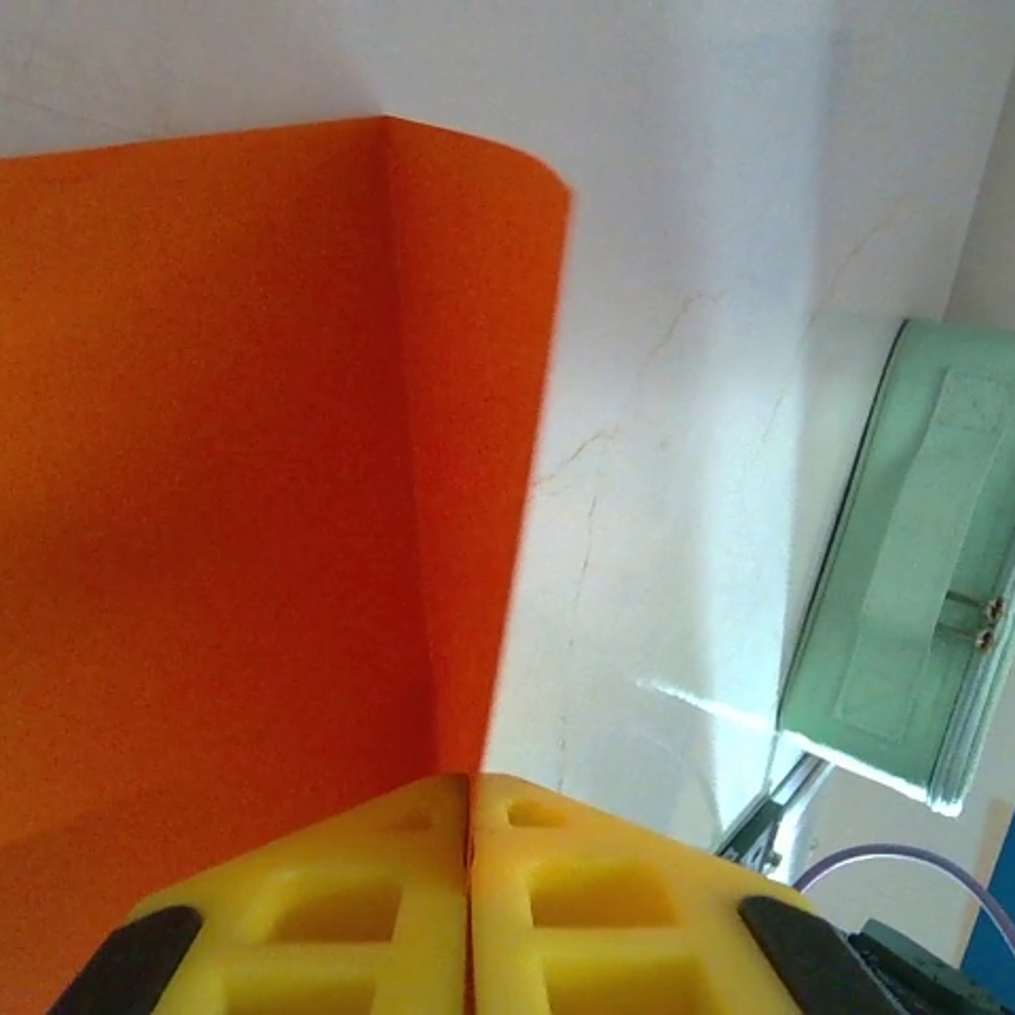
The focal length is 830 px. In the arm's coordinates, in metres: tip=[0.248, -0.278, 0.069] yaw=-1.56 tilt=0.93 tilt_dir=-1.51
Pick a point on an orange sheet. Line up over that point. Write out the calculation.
Orange sheet: pixel (155, 428)
Spot straight below the gripper: (183, 661)
Offset right in the image ≈ 0.001 m
Offset up in the image ≈ 0.036 m
Image right, in the arm's axes = (cos(yaw), sin(yaw)) = (cos(-1.56), sin(-1.56)) = (0.011, -1.000)
Image up, in the arm's axes = (-sin(yaw), cos(yaw)) = (1.000, 0.011)
Move = offset right × image right + offset up × image up = 0.001 × (0.011, -1.000) + 0.036 × (1.000, 0.011) = (0.036, -0.001) m
New position = tip + move = (0.248, -0.278) + (0.036, -0.001) = (0.284, -0.279) m
Distance to move = √(0.036² + (-0.001)²) = 0.036 m
Lined up before moving (within 0.02 m)? 0.036 ≥ 0.02, so no
